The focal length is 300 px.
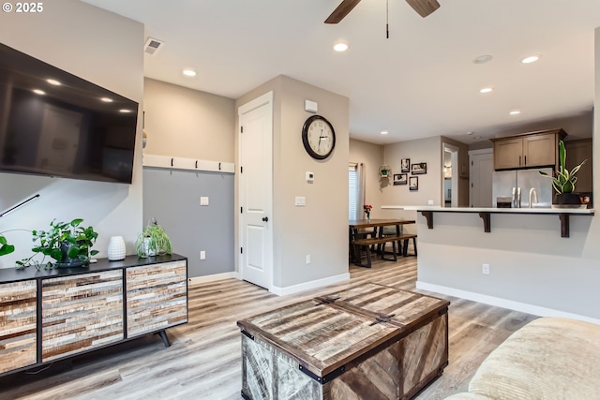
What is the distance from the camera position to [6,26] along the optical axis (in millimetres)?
1936

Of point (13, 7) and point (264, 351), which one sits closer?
point (264, 351)

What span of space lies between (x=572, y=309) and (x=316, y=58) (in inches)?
135

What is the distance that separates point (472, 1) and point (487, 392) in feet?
8.38

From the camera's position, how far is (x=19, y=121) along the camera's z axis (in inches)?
64.6

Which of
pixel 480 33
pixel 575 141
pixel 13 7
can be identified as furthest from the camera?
pixel 575 141

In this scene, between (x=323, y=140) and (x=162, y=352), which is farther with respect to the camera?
(x=323, y=140)

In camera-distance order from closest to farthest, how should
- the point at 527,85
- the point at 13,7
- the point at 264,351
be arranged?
1. the point at 264,351
2. the point at 13,7
3. the point at 527,85

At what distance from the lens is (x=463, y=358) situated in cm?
208

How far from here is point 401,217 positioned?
7199mm

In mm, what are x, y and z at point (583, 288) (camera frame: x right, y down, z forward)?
(2541, 790, 2666)

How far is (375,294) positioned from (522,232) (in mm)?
2010

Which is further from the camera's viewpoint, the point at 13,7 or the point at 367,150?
the point at 367,150

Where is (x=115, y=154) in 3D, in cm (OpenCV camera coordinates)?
(-138, -34, 223)

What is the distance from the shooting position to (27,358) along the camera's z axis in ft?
5.48

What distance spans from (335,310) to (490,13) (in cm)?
258

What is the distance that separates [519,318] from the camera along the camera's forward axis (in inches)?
111

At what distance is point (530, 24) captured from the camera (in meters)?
2.51

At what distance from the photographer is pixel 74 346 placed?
5.99 ft

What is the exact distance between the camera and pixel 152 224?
2.57 metres

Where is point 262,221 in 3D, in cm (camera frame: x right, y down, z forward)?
(-46, 27, 372)

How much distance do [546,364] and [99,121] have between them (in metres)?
2.75

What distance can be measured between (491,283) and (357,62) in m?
2.79
